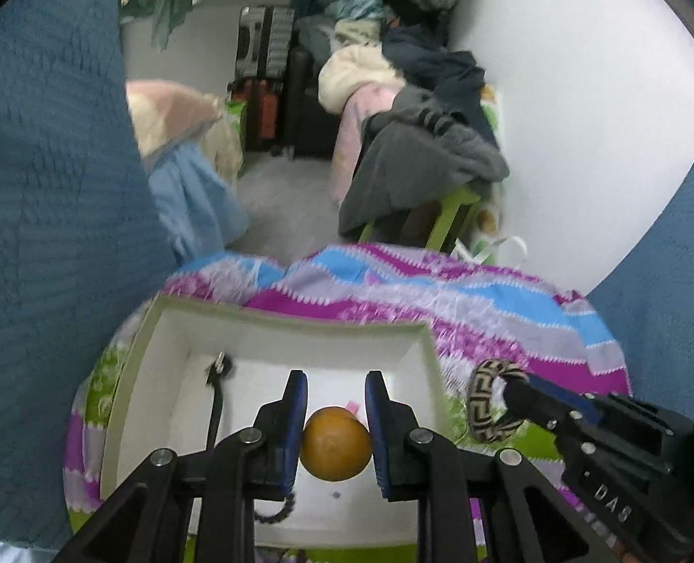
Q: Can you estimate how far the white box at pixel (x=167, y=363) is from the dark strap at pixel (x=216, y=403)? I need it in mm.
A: Taking depth into account, the dark strap at pixel (x=216, y=403) and the white box at pixel (x=167, y=363) are 62 millimeters apart.
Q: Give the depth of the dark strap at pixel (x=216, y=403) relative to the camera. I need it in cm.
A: From the lens, the dark strap at pixel (x=216, y=403) is about 25.0 centimeters away.
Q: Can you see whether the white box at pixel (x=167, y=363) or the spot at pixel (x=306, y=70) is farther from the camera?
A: Comparing the white box at pixel (x=167, y=363) with the spot at pixel (x=306, y=70), the object at greater depth is the spot at pixel (x=306, y=70).
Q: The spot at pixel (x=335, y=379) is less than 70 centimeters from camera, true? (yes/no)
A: Yes
